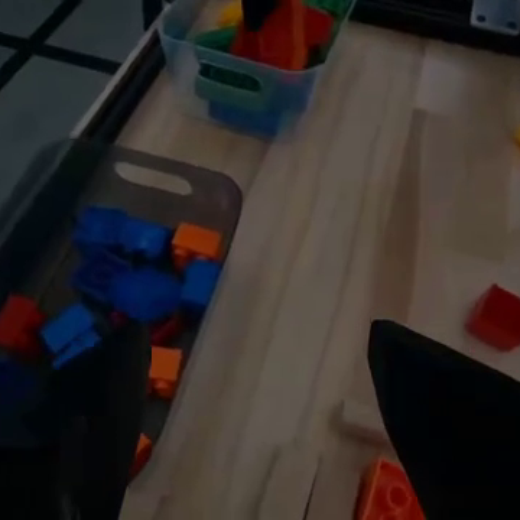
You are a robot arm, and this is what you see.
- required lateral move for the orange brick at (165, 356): Left.
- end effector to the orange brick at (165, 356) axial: 0.149 m.
